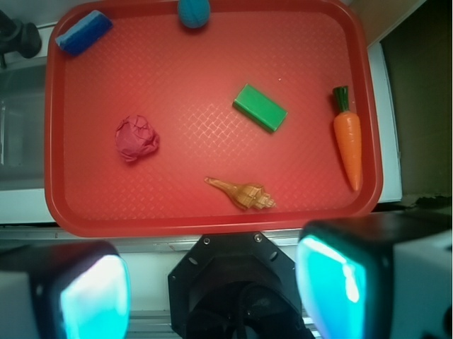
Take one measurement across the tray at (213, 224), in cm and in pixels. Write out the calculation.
Real span ≈ 41.4 cm
Opposite edges: (45, 119), (376, 119)
Apparent span = 376 − 45 = 331 px
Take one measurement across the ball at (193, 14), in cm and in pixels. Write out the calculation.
Real span ≈ 3.8 cm
Opposite edges: (178, 14), (209, 14)
Apparent span = 209 − 178 = 31 px
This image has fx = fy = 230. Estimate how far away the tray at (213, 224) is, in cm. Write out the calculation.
Distance from the camera = focal length × real span / apparent span = 230 × 41.4 / 331 = 28.8 cm
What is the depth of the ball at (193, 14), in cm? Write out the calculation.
Distance from the camera = focal length × real span / apparent span = 230 × 3.8 / 31 = 28.2 cm
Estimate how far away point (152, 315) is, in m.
0.277
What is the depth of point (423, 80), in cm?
24.8
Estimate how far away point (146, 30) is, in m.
0.297
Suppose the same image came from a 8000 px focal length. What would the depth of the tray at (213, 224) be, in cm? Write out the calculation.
Distance from the camera = focal length × real span / apparent span = 8000 × 41.4 / 331 = 1000.6 cm
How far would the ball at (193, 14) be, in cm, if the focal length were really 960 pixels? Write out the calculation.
Distance from the camera = focal length × real span / apparent span = 960 × 3.8 / 31 = 117.7 cm
